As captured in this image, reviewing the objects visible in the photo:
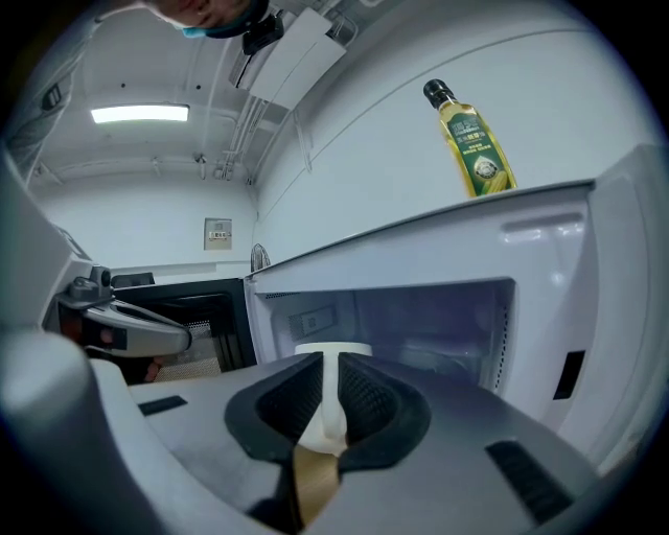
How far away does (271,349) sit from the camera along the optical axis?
9.53 inches

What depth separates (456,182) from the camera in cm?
52.9

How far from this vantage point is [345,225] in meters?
1.045

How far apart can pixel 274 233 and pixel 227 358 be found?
196.9cm

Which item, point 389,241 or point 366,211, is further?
point 366,211

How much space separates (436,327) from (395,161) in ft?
2.811

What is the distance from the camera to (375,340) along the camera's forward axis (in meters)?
0.378

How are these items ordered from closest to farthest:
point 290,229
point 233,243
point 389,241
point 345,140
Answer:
point 389,241 → point 345,140 → point 290,229 → point 233,243

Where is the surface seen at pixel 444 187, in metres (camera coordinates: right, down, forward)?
(0.493, -0.384, 0.571)

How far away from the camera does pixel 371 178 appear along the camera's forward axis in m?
0.856

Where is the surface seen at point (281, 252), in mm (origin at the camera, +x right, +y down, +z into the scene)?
(-626, -250, 1822)

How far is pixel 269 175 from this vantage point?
204.1 cm

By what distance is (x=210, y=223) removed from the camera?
2.037m

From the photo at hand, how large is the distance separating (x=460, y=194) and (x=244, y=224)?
2810mm

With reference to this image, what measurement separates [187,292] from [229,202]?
2.838 meters

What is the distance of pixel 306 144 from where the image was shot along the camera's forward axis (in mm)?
1341

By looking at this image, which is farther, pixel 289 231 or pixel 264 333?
pixel 289 231
